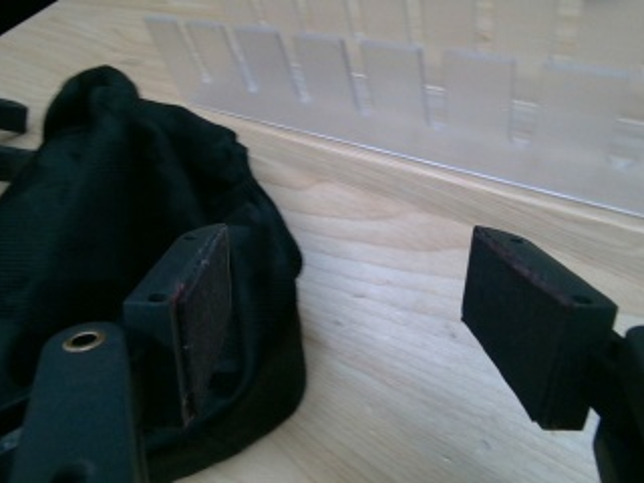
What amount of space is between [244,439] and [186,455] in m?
0.021

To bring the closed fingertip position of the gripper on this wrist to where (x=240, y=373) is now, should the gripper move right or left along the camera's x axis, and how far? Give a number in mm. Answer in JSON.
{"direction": "left", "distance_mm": 33}

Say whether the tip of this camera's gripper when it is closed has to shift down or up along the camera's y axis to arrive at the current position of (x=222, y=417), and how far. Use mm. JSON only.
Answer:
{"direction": "down", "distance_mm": 50}

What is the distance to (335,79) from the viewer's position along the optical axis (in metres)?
0.229

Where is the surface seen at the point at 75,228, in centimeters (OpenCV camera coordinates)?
(-7.7, -0.4, 13.4)

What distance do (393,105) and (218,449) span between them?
0.174 metres

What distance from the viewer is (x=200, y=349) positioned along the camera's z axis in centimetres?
7.9

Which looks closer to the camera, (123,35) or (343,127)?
(343,127)

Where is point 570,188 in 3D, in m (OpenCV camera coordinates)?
(0.117, -0.025, 0.207)

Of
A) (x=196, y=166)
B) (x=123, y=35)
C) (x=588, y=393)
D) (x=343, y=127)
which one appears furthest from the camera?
(x=123, y=35)

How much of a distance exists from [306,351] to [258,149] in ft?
0.459

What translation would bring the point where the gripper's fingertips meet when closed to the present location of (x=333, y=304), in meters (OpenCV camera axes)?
(-0.002, 0.023, 0.089)

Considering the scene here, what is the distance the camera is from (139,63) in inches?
14.90

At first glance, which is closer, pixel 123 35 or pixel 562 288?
pixel 562 288

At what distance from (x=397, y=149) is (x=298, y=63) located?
2.80 inches

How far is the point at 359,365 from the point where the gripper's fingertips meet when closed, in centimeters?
8.3

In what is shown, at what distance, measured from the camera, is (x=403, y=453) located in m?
0.159

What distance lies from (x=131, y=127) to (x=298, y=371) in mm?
106

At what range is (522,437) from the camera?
156 mm

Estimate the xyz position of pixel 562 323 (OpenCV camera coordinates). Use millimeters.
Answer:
(39, 13, 71)

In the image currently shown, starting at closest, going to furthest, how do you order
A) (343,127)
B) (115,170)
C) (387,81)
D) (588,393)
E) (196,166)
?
(588,393)
(115,170)
(196,166)
(387,81)
(343,127)

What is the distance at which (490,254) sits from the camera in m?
0.094

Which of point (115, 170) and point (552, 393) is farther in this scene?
point (115, 170)

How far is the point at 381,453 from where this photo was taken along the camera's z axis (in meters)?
0.161

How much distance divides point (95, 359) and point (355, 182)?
0.642 feet

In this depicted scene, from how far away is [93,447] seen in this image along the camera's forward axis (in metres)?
0.048

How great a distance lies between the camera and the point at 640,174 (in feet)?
0.599
